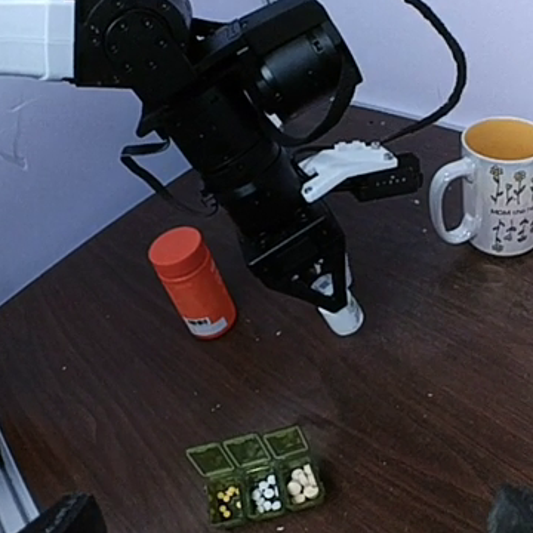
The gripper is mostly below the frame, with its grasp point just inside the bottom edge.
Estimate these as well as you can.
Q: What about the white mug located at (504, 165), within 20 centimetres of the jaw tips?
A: No
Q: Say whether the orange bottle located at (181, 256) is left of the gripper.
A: Yes
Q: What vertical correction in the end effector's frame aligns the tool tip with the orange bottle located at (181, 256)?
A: Down: 8.7 centimetres
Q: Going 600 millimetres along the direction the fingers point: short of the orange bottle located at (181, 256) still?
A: No
